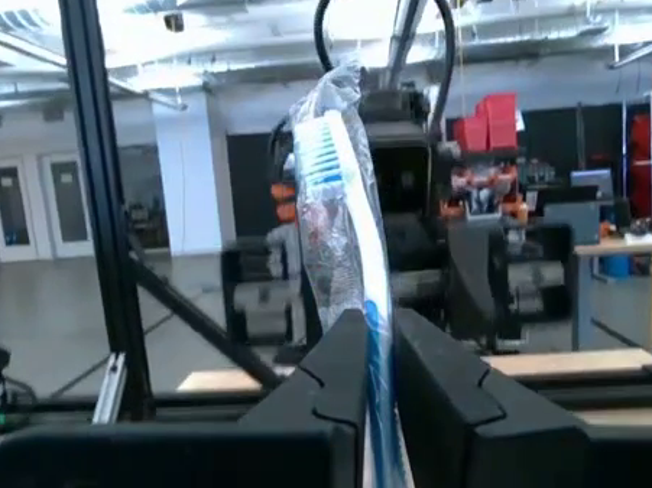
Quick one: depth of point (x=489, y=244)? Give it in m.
0.218 m.
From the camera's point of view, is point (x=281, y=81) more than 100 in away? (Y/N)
Y.
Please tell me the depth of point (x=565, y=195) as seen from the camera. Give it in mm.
2054 mm.
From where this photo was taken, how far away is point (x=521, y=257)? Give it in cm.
23.8 cm.
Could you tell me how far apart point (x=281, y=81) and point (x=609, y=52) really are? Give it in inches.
124.3 in.
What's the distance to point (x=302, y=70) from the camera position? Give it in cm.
451.5 cm.
